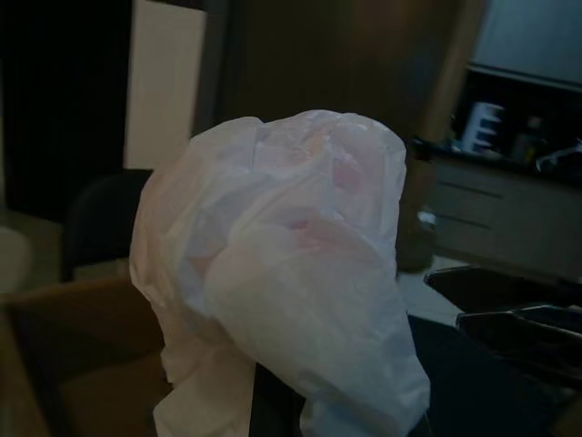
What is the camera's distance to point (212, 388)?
99mm

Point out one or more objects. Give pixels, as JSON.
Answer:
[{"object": "bag", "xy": [281, 272]}]

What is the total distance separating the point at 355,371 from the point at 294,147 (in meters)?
0.05

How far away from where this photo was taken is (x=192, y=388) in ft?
0.35

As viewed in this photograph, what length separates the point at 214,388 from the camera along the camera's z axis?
98mm

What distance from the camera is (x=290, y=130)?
0.315 ft

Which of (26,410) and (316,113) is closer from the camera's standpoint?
(316,113)

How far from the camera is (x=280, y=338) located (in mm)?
70

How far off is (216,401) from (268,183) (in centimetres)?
6.1

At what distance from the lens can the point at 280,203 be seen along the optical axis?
0.251ft

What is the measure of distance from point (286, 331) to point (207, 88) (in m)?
0.88

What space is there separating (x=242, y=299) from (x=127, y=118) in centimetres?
89.1

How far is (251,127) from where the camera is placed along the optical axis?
9.4cm

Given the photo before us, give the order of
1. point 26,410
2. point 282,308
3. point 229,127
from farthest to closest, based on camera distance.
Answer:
point 26,410 > point 229,127 > point 282,308

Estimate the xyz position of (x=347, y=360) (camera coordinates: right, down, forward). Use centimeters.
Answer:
(1.0, 2.7, 7.1)

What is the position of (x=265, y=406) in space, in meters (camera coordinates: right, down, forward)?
(-0.006, 0.038, 0.075)

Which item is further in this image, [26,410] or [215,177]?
[26,410]

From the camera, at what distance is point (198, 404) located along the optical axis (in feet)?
0.34
